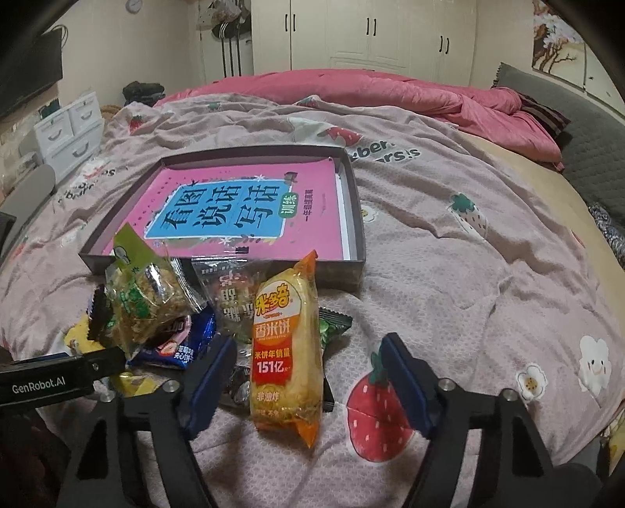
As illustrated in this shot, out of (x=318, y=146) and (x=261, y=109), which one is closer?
(x=318, y=146)

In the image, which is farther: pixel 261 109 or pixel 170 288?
pixel 261 109

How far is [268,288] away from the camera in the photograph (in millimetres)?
136

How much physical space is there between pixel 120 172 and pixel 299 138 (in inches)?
14.40

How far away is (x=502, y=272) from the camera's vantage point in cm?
19.4

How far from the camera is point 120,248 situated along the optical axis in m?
0.14

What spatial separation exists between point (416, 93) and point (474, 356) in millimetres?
870

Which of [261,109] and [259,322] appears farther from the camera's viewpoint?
[261,109]

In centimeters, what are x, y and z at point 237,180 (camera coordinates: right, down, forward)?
(-9.9, -12.7, 30.0)

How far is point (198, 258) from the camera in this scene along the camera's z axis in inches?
6.19

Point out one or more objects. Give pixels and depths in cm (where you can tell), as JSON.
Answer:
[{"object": "quilt", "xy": [449, 250], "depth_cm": 21.1}, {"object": "rice cracker pack", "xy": [287, 348], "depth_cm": 11.4}, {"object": "shallow box", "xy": [354, 219]}]

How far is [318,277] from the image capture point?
0.18 m

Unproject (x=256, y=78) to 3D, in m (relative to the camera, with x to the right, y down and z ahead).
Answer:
(-0.184, -0.680, 0.616)

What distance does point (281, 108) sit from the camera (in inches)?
19.32

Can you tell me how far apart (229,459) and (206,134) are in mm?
545

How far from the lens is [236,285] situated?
14.9cm

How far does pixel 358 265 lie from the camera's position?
17.3 centimetres

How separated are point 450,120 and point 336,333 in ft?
3.05
